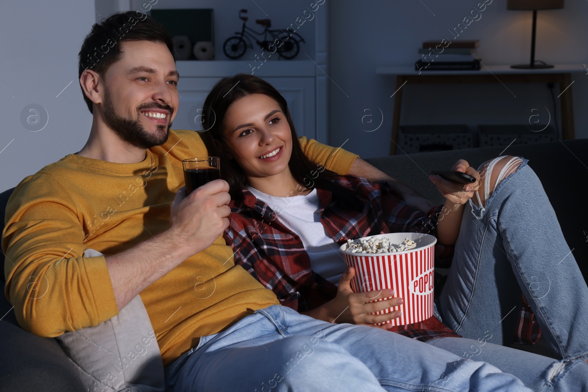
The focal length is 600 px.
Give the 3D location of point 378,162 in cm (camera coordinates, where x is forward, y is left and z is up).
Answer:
(188, -27, 10)

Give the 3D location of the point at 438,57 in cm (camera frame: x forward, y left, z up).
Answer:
(387, -93, 90)

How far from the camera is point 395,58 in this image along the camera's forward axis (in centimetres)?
439

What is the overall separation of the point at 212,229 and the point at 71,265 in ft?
0.96

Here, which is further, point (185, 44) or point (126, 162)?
point (185, 44)

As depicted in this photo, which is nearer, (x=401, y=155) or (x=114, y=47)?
(x=114, y=47)

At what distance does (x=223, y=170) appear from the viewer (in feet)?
5.33

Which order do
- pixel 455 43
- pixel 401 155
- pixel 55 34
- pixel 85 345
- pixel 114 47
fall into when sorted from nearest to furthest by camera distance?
pixel 85 345
pixel 114 47
pixel 401 155
pixel 55 34
pixel 455 43

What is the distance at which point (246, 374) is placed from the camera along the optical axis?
1043mm

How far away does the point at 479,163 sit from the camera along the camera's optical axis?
1904 millimetres

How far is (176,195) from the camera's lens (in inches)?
53.5

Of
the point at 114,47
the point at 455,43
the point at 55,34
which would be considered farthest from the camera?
the point at 455,43

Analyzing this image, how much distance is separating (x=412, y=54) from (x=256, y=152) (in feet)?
10.0

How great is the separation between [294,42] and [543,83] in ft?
5.68

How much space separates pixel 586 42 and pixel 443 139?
4.10 ft

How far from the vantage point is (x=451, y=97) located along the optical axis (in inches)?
173

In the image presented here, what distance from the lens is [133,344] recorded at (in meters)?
1.13

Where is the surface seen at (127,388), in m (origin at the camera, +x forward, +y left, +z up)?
(1.12, 0.31, -0.36)

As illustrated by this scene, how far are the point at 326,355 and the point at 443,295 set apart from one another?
24.3 inches

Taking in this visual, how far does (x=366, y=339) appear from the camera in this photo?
122 centimetres

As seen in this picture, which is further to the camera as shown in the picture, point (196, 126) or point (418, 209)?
point (196, 126)

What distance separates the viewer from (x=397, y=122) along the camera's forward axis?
400cm

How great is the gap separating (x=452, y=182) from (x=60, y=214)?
0.83 meters
